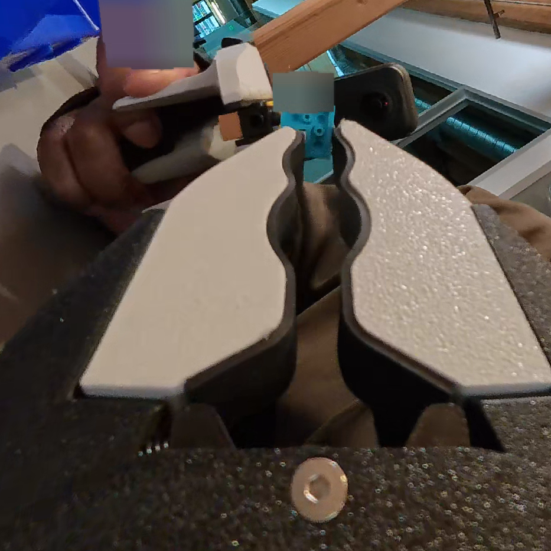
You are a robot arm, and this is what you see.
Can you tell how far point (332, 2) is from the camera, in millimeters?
Estimated at 1592 mm.
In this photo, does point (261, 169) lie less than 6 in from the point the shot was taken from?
Yes
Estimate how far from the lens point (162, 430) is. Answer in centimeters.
The camera is 6.9 cm from point (162, 430).
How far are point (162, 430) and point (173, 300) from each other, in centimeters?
Estimated: 1.9 cm.
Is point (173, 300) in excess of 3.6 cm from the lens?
Yes
